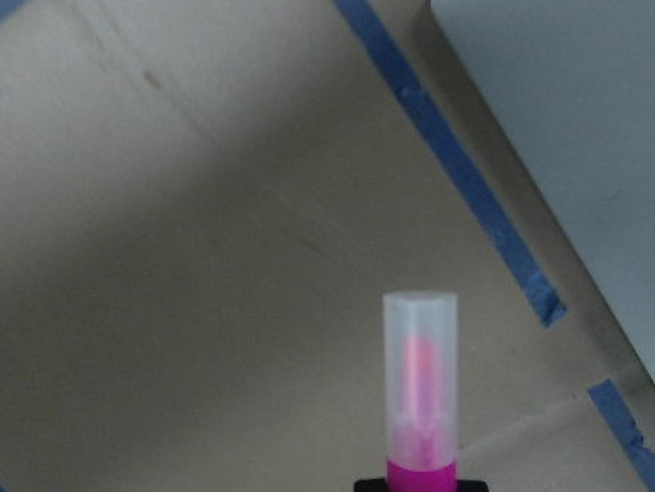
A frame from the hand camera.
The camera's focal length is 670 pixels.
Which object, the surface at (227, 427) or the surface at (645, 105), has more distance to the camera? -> The surface at (227, 427).
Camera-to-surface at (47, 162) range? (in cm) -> 25.7 centimeters.
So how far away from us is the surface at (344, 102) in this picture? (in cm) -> 24.0 centimeters.
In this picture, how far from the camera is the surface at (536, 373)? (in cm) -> 25.5 centimeters.
